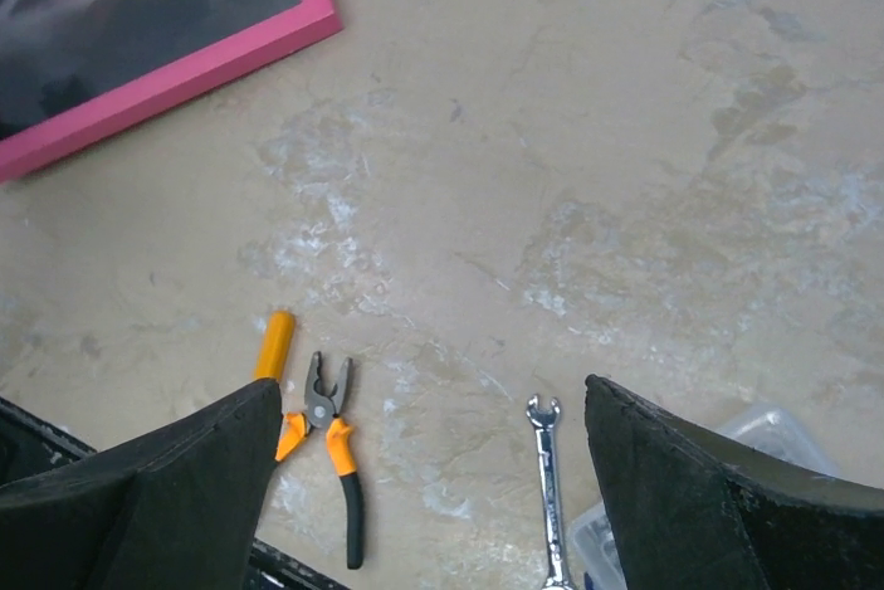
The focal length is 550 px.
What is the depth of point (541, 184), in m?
0.367
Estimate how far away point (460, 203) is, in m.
0.379
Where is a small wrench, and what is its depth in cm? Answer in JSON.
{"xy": [543, 419], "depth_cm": 34.4}
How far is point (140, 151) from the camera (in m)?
0.452
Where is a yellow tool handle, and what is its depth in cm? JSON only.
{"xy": [296, 433], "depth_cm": 37.1}
